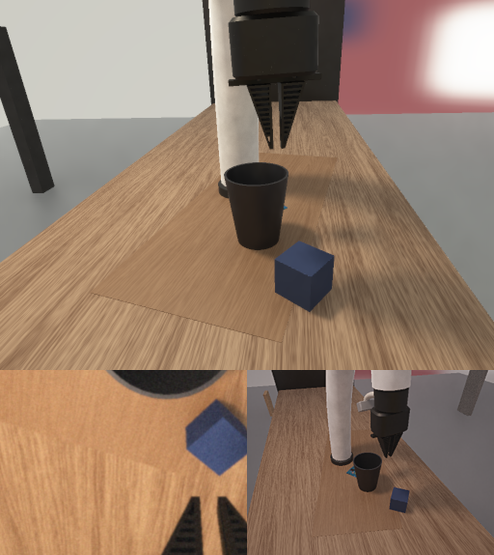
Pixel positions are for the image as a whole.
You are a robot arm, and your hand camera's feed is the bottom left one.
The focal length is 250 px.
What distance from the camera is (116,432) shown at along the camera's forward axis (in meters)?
0.295

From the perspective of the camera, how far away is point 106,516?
0.377 m

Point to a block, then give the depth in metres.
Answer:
[218, 437], 0.222 metres

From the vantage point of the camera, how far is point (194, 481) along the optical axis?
316mm

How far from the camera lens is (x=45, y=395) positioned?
286 mm

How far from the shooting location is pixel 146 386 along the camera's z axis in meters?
0.157

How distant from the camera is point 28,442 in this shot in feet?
1.070

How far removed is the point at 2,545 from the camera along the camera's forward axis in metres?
0.446
